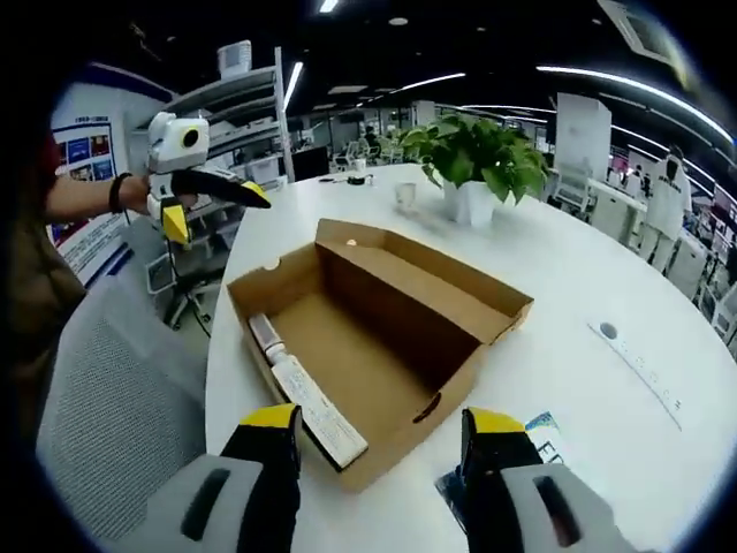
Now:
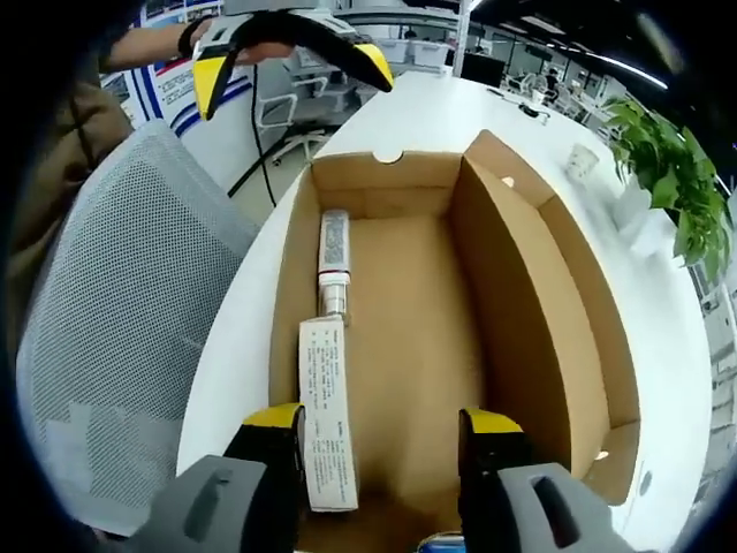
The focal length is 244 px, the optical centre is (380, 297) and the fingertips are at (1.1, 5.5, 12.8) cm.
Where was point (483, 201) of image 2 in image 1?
[338, 260]
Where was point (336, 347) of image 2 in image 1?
[298, 367]
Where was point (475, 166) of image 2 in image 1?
[325, 244]
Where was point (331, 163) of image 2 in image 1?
[239, 283]
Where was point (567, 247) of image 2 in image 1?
[411, 256]
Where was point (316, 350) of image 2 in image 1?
[287, 374]
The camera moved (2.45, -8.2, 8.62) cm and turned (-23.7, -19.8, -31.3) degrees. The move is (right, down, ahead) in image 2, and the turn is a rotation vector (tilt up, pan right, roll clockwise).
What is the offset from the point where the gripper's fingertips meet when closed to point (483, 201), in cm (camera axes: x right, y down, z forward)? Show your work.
Match in image 1: (338, 260)
Lens distortion: too large to triangulate
Depth by eye: about 18.5 cm
Right of the camera: about 8.8 cm
Down from the camera: about -8.3 cm
From the fingertips = (right, down, depth) - fingertips = (8.8, -8.3, 18.5) - (1.1, 5.5, 12.8) = (7.7, -13.8, 5.7) cm
Between the fingers? no
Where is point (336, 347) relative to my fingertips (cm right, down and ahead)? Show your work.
Match in image 1: (298, 367)
Lens distortion: small
With the camera's turn undone = (298, 367) rotated by (23.7, 19.8, 31.3) degrees = (387, 240)
Shift in y = 240 - 347 = -107 px
Pixels from centre = 240 - 297 = -57 px
Depth = (focal length * move down - pixels from centre * move ahead) / shift = (244 * (-8.2) - (-57) * 8.62) / (-107) = (-2000.8 - (-491.34)) / (-107) = -1509.46 / (-107) = 14.1 cm
Right of the camera = (x - centre x) * depth / focal length = (336 - 380) * 14.1 / 244 = -2.5 cm
Down from the camera = (y - centre y) * depth / focal length = (347 - 297) * 14.1 / 244 = 2.9 cm
From the fingertips = (right, down, depth) - fingertips = (-2.5, 2.9, 14.1) - (1.1, 5.5, 12.8) = (-3.6, -2.6, 1.3) cm
Between the fingers? no
